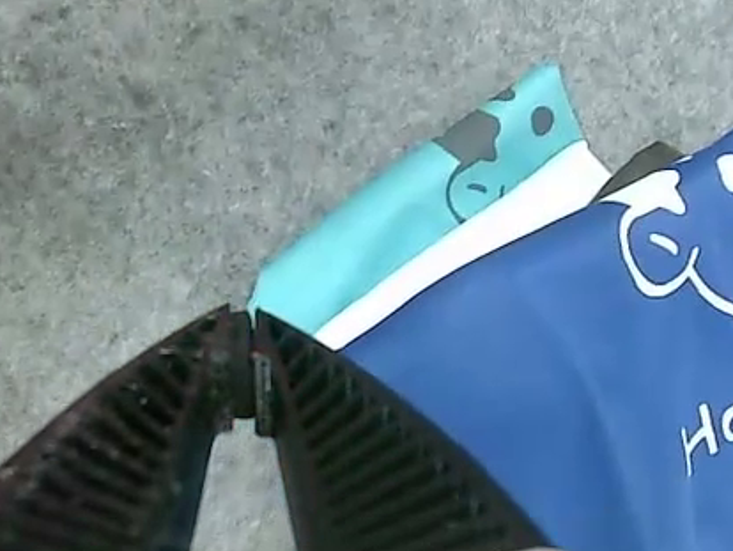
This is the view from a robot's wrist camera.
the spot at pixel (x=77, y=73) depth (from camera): 25 centimetres.
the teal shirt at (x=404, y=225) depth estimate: 28 centimetres.
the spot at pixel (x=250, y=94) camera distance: 27 centimetres.
